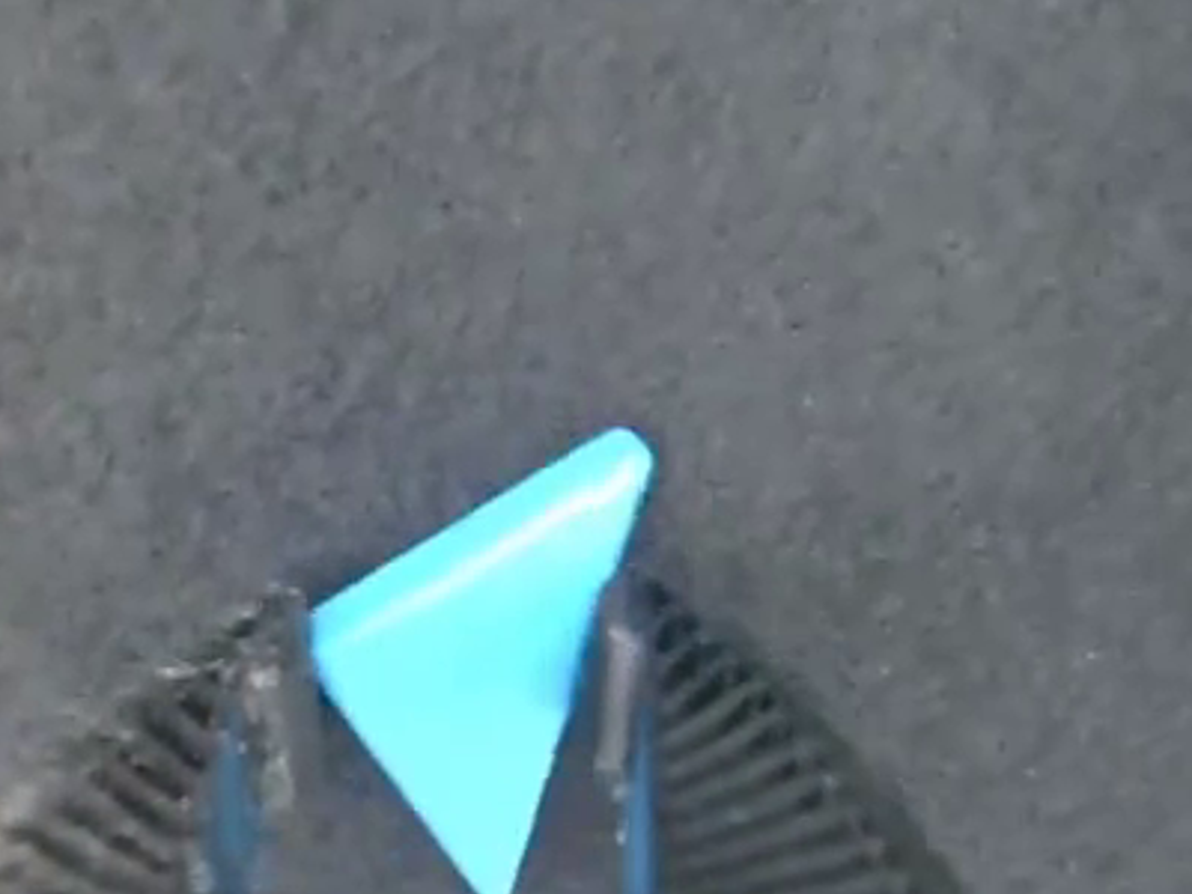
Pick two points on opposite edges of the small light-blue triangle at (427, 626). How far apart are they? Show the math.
Actual span ≈ 2.3 cm
Edges: (336, 596), (576, 677)
Apparent span = √((576 - 336)² + (677 - 596)²) = 253 px
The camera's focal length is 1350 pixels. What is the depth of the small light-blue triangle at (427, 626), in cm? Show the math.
Distance = focal length × actual span / apparent span = 1350 × 2.3 / 253 = 12.3 cm
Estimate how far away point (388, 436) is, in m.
0.12
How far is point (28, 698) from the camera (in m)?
0.12
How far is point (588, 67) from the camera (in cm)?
11.0
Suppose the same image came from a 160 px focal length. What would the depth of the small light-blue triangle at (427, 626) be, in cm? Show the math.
Distance = focal length × actual span / apparent span = 160 × 2.3 / 253 = 1.5 cm
